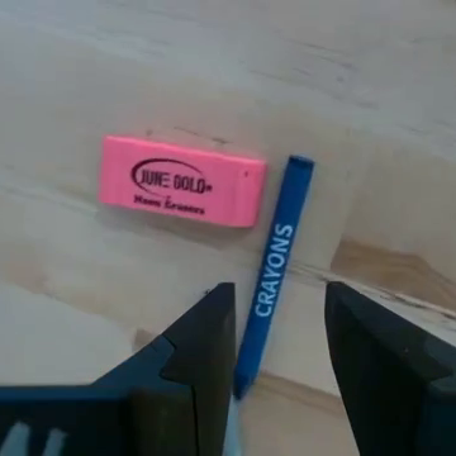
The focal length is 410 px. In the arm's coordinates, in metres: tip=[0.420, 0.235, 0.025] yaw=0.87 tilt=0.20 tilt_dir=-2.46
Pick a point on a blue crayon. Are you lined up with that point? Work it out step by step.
Blue crayon: pixel (272, 259)
Going straight down, the gripper lands at: (292, 268)
Error right in the image ≈ -0.005 m
Error up in the image ≈ 0.003 m
Image right, in the arm's axes = (cos(yaw), sin(yaw)) = (cos(0.87), sin(0.87)) = (0.645, 0.764)
Image up, in the arm's axes = (-sin(yaw), cos(yaw)) = (-0.764, 0.645)
Move = error right × image right + error up × image up = -0.005 × (0.645, 0.764) + 0.003 × (-0.764, 0.645) = (-0.006, -0.002) m
New position = tip + move = (0.420, 0.235) + (-0.006, -0.002) = (0.414, 0.233) m
Length of the move = √((-0.006)² + (-0.002)²) = 0.006 m
Lined up (within 0.02 m)? 0.006 < 0.02, so yes
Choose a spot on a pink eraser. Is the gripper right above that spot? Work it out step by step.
Pink eraser: pixel (184, 180)
Going straight down, the gripper lands at: (292, 268)
Error right in the image ≈ -0.034 m
Error up in the image ≈ 0.026 m
Image right, in the arm's axes = (cos(yaw), sin(yaw)) = (cos(0.87), sin(0.87)) = (0.645, 0.764)
Image up, in the arm's axes = (-sin(yaw), cos(yaw)) = (-0.764, 0.645)
Move = error right × image right + error up × image up = -0.034 × (0.645, 0.764) + 0.026 × (-0.764, 0.645) = (-0.042, -0.009) m
New position = tip + move = (0.420, 0.235) + (-0.042, -0.009) = (0.378, 0.226) m
Length of the move = √((-0.042)² + (-0.009)²) = 0.043 m
Lined up (within 0.02 m)? 0.043 ≥ 0.02, so no
